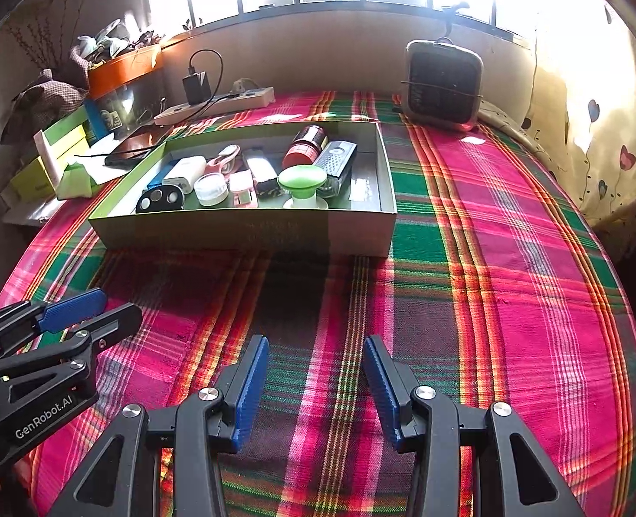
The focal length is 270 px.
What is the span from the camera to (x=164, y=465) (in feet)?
0.272

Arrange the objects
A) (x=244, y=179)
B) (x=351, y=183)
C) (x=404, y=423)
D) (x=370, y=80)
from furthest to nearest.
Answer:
(x=370, y=80) > (x=351, y=183) > (x=244, y=179) > (x=404, y=423)

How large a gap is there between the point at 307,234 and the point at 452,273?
93 mm

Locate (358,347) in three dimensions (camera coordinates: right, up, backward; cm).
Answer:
(2.0, -4.3, -12.5)

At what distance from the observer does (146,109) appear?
1.691 feet

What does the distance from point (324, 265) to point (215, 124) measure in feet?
1.172

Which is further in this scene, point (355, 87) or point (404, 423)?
point (355, 87)

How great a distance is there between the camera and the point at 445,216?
18.8cm

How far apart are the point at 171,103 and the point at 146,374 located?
2.483 feet

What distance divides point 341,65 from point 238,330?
564 mm

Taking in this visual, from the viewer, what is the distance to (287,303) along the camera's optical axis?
14.5 cm

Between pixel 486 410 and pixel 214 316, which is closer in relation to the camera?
pixel 486 410

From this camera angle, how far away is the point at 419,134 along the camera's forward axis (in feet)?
0.995

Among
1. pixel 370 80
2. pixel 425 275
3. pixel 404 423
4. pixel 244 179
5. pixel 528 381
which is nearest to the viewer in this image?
pixel 404 423

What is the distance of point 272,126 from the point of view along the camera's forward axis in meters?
0.244

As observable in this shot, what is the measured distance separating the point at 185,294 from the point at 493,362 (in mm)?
184

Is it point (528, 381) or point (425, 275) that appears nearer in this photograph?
point (528, 381)

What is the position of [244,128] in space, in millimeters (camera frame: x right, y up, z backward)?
(-75, 136, -247)

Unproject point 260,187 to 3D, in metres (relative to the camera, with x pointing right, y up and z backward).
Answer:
(-0.047, 0.059, -0.212)

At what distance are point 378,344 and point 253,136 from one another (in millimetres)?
238

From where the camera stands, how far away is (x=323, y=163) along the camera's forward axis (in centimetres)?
19.9

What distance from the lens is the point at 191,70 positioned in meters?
0.396

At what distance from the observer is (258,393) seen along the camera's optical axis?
0.289ft
